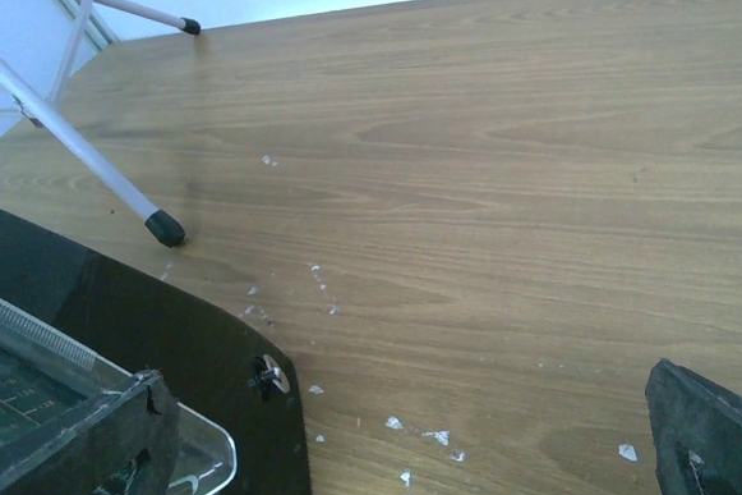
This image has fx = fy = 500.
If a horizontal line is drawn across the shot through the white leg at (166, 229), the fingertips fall below it.
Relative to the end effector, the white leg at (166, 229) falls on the left.
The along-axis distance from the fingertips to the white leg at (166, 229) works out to 10.2 inches.
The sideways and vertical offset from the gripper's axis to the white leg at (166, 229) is 7.2 inches left and 3.7 inches down.
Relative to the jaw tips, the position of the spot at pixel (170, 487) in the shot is lower.
